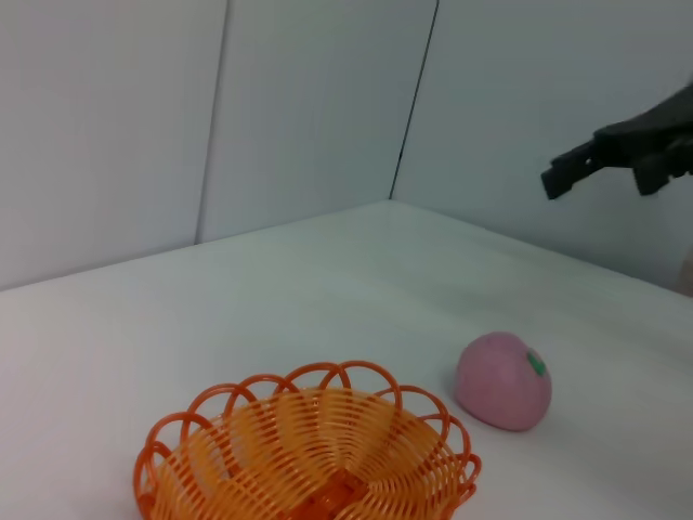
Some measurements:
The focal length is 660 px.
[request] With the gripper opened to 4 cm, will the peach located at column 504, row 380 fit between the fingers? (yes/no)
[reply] no
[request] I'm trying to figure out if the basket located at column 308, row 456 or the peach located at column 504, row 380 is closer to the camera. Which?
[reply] basket
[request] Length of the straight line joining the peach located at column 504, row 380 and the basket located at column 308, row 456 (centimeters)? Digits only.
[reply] 14.2
